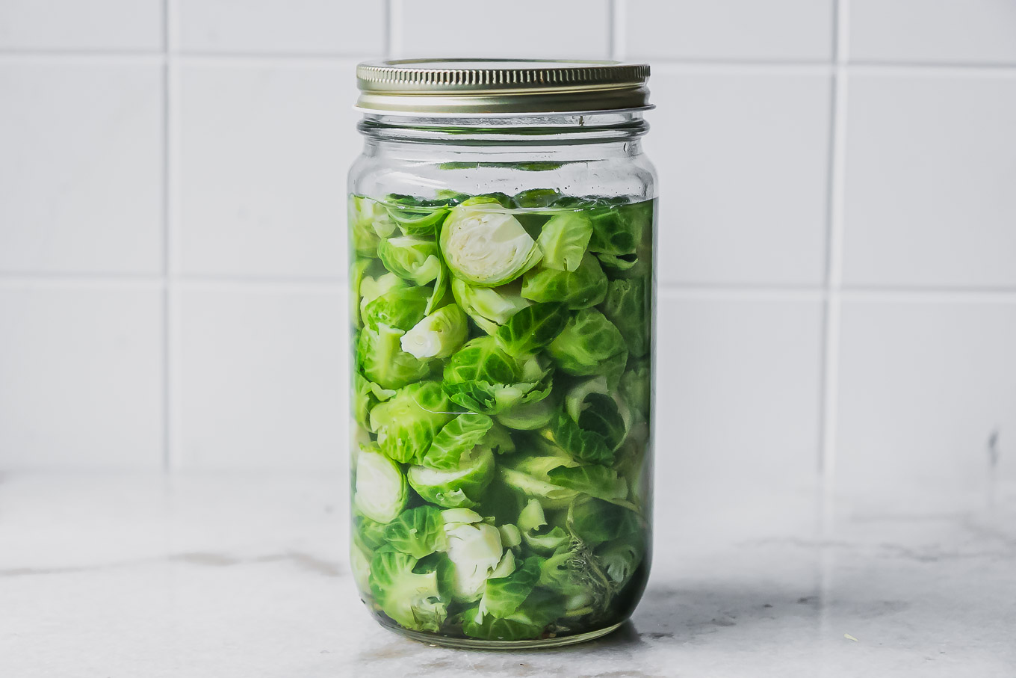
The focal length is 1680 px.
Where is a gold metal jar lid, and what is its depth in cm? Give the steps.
Pixel: (499, 85)
Opposite edges: (358, 85), (648, 87)
Size in the image = √((648 − 358)² + (87 − 85)²) = 290 px
Physical size ≈ 8.6 cm
Depth = focal length × physical size ÷ size in the image = 1680 × 8.6 ÷ 290 = 49.8 cm
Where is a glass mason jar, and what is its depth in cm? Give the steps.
Pixel: (503, 350)
Opposite edges: (499, 61), (499, 646)
Size in the image = 646 − 61 = 585 px
Physical size ≈ 18.1 cm
Depth = focal length × physical size ÷ size in the image = 1680 × 18.1 ÷ 585 = 52.0 cm
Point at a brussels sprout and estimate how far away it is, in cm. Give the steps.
Pixel: (493, 378)
Opposite edges: (444, 372), (550, 384)
Size in the image = √((550 − 444)² + (384 − 372)²) = 107 px
Physical size ≈ 3.3 cm
Depth = focal length × physical size ÷ size in the image = 1680 × 3.3 ÷ 107 = 51.8 cm
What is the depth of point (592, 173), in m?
0.529
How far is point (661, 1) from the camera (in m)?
0.702
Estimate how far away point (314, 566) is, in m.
0.626
